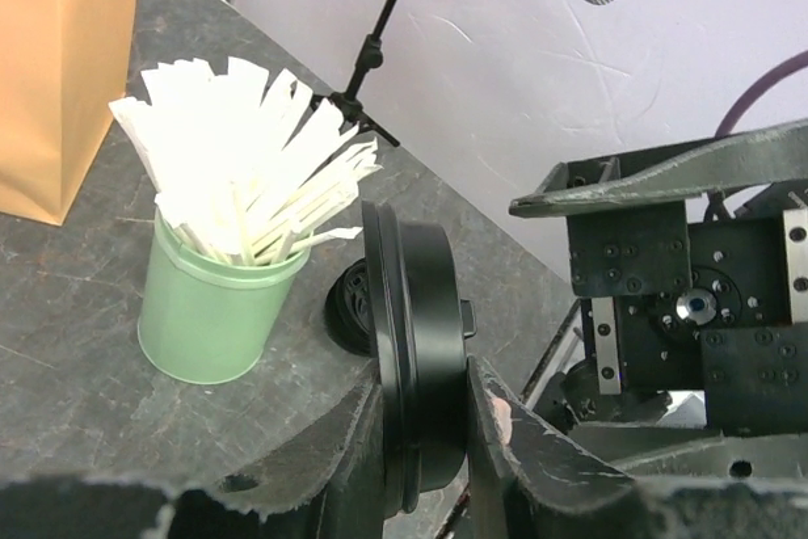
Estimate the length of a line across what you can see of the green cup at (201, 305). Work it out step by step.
Physical span: about 9.4 cm
Opposite edges: (145, 291), (272, 323)
Apparent span = sqrt((272 - 145)^2 + (323 - 291)^2) = 131 px
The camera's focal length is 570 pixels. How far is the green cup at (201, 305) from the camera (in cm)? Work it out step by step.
Distance = focal length * physical span / apparent span = 570 * 9.4 / 131 = 40.9 cm
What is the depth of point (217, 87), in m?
0.356
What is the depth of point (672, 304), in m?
0.249
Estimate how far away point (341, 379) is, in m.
0.536
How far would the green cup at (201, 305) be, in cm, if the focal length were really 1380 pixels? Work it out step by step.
Distance = focal length * physical span / apparent span = 1380 * 9.4 / 131 = 99.0 cm
